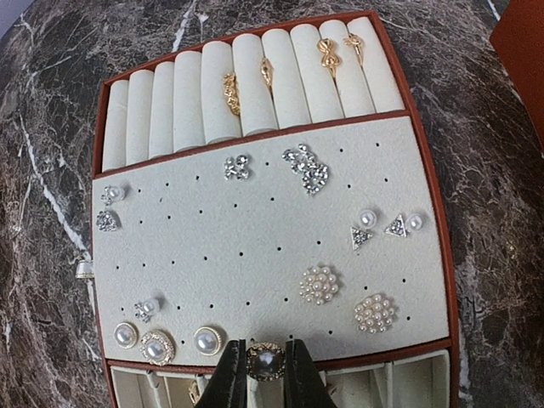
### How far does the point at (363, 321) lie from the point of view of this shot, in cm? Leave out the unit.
9.1

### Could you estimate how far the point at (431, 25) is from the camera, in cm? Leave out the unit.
13.2

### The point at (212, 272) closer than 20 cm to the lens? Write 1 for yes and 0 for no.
1

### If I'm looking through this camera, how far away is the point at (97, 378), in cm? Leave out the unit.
13.5

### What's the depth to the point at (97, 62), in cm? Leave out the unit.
18.3

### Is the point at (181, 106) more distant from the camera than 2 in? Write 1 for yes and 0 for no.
1

